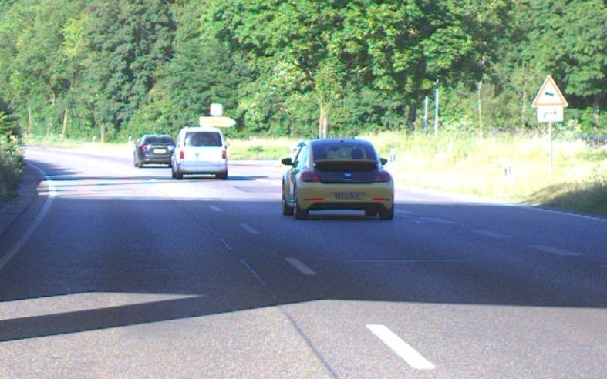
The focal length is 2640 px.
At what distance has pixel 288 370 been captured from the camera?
58.0 ft

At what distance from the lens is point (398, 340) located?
20.3 metres

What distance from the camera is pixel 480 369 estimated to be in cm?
1790

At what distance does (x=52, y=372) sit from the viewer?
57.3ft

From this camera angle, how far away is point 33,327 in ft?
71.1

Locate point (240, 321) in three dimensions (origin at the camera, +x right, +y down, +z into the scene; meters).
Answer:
(-0.54, 1.12, 22.47)

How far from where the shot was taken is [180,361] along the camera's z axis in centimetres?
1836

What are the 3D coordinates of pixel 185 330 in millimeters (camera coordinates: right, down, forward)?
(-963, 1144, 21566)

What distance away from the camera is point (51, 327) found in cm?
2171

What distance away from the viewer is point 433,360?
18458mm

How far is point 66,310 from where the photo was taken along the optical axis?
2394cm
